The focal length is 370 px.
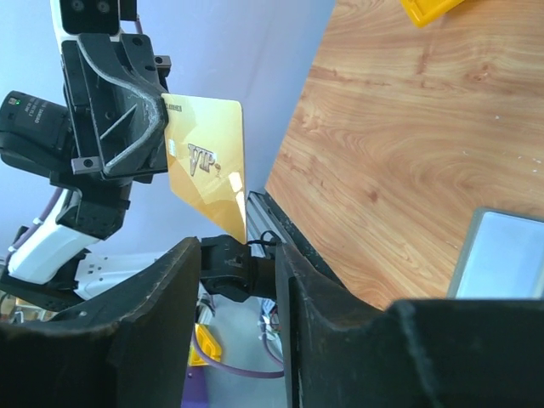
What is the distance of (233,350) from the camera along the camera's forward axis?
73.5 centimetres

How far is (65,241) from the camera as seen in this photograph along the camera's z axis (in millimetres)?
417

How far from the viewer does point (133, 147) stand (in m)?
0.210

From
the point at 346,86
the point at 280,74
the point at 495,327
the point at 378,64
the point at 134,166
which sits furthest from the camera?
the point at 280,74

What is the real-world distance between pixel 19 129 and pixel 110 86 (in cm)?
11.0

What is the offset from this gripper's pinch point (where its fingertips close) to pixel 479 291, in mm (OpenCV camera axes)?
(179, 53, 149)

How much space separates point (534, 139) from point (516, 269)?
0.349 feet

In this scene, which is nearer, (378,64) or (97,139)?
(97,139)

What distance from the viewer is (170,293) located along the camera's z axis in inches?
3.60

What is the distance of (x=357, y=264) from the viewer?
457mm

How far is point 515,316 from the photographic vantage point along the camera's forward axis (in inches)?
1.35

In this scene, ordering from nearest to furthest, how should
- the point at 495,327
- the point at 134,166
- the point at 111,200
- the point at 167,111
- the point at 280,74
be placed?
the point at 495,327 → the point at 167,111 → the point at 134,166 → the point at 111,200 → the point at 280,74

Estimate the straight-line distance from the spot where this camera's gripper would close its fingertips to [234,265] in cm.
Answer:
37.4

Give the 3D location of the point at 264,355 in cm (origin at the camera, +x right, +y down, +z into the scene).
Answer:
(-1.3, 25.4, 61.2)

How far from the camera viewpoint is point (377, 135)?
48.4 cm

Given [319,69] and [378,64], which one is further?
[319,69]

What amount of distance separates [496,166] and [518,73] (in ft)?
0.274

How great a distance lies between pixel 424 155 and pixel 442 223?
82mm

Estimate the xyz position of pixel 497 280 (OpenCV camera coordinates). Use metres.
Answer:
(0.172, 0.059, 0.287)

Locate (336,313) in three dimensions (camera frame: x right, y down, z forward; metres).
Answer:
(0.013, 0.022, 0.076)

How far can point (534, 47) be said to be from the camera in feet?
1.046

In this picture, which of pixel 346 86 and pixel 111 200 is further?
pixel 346 86

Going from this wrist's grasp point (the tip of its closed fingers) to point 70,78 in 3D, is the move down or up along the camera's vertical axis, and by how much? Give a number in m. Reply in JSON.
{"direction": "up", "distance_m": 0.103}

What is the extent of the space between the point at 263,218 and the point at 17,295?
1.460 feet

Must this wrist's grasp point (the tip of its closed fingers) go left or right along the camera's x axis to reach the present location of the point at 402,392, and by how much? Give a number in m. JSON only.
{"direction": "right", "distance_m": 0.026}

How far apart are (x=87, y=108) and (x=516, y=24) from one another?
14.76 inches

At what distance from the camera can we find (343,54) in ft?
2.027
